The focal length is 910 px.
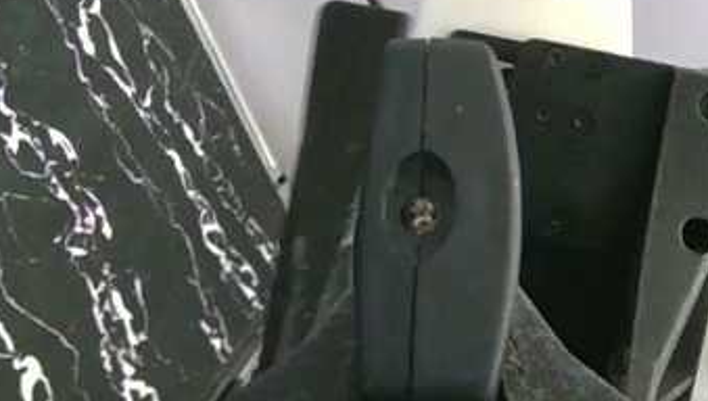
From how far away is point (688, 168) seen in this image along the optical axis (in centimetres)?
20.4

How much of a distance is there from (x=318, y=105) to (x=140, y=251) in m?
0.434

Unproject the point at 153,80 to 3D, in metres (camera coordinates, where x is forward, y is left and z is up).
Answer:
(0.698, 0.148, 0.091)

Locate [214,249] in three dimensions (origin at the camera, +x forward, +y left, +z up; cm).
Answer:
(70.7, 10.4, -3.7)

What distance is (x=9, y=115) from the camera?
556 millimetres

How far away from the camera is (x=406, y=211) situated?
0.079 meters

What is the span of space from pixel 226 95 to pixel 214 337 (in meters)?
0.219

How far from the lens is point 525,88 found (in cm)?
22.8

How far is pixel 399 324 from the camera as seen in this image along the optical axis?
0.078 metres

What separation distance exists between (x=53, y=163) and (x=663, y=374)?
1.538ft

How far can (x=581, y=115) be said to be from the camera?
0.741 feet

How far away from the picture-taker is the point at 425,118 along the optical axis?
0.266ft

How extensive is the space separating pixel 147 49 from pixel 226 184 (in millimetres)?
124

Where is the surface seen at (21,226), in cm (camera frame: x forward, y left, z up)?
(54.0, 18.8, -1.5)

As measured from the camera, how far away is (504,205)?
7.9cm

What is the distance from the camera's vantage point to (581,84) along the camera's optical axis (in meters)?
0.225
